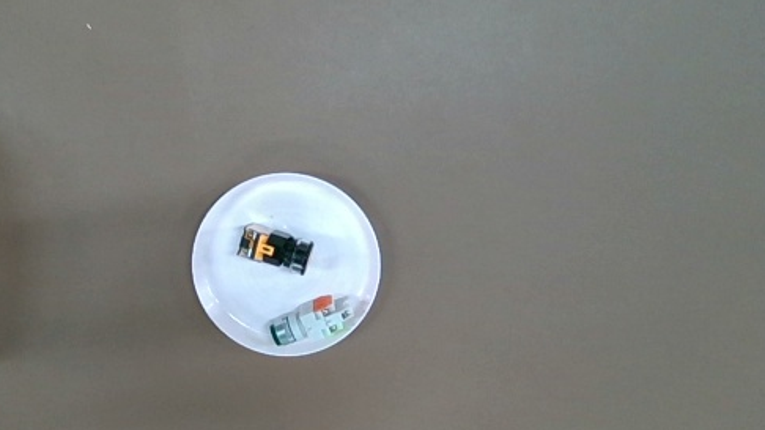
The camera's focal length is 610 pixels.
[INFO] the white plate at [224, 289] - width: 19 centimeters
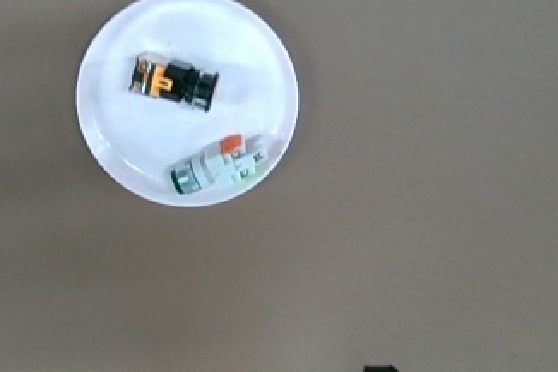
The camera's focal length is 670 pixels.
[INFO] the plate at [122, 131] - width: 19 centimeters
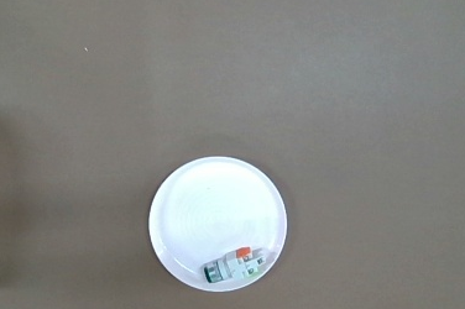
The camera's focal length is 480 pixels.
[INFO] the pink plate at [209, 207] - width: 19 centimeters
